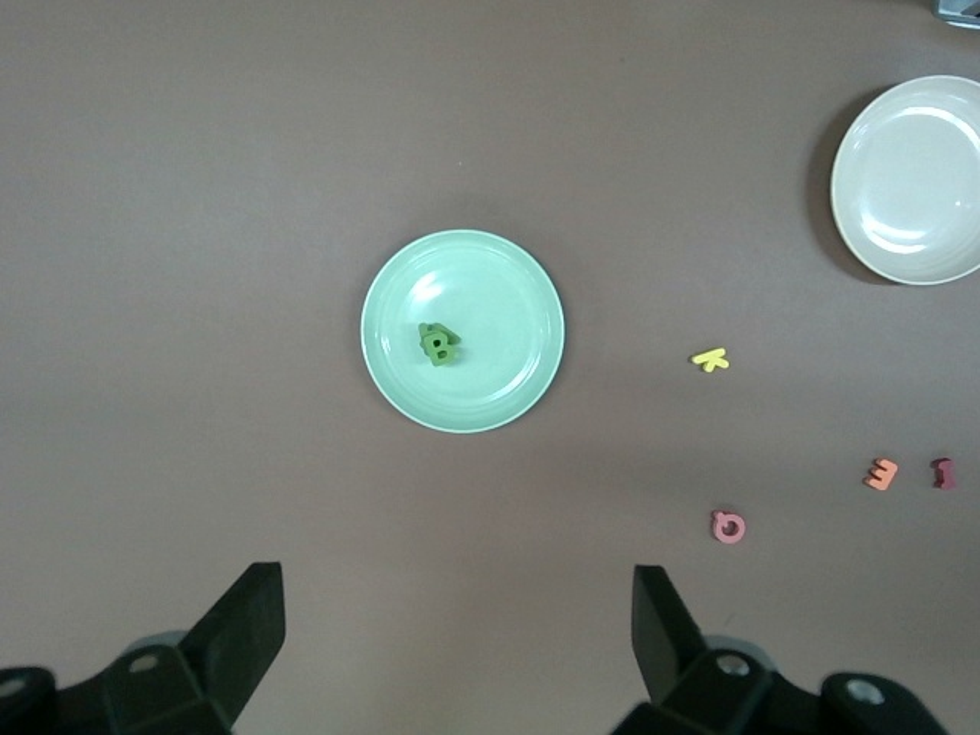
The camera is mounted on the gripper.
- What's the green plate near column 467, row 282's width? Write numbers in words.
- Twenty centimetres.
- Work out how far the green plate near column 467, row 282 is from the camera's viewpoint. Write numbers in words.
- Sixty centimetres.
